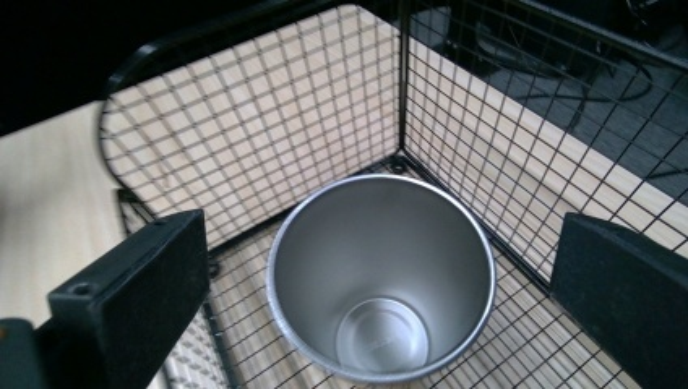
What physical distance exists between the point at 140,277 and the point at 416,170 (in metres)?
0.268

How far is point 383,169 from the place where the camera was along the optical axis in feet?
1.031

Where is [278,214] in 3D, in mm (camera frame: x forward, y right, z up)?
(293, -54, -17)

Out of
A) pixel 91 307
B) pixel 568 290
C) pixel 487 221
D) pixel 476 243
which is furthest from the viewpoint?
pixel 487 221

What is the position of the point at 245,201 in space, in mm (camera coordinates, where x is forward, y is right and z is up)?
(311, -86, -7)

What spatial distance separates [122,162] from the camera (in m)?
0.360

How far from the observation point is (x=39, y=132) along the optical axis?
40.7 cm

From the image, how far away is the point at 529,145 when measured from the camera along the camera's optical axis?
31.4 cm

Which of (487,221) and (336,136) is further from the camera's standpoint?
(336,136)

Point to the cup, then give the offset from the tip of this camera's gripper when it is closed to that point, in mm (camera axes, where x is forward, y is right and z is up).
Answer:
[382,323], offset (119, 17, -78)

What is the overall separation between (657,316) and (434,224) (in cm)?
10.3

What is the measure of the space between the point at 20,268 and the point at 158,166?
137 millimetres

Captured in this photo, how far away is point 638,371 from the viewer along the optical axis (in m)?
0.065

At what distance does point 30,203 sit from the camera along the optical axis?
337 mm

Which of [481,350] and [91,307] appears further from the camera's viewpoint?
[481,350]

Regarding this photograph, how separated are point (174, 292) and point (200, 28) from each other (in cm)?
14.5

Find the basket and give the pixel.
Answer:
[325, 122]

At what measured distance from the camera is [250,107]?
1.298 feet

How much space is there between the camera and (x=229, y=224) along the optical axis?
0.976 ft
